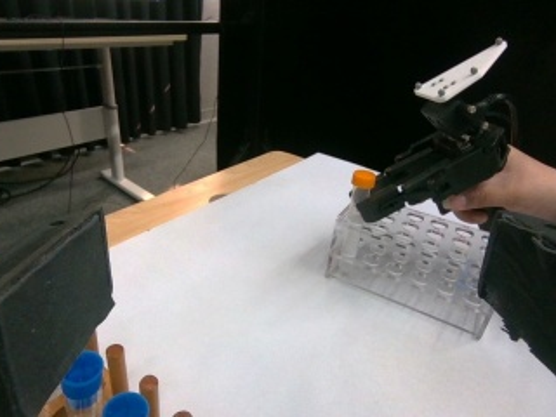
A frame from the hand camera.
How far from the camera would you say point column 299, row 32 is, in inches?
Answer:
About 54.3 inches.
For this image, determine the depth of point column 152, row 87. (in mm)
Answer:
Approximately 2333 millimetres.
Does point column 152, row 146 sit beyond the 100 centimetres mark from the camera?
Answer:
yes
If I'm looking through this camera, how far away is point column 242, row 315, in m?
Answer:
Roughly 0.348 metres from the viewpoint.
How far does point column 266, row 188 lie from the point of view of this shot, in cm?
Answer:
About 58.5 centimetres.
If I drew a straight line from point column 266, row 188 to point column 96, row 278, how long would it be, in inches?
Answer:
Straight line: 19.9 inches.
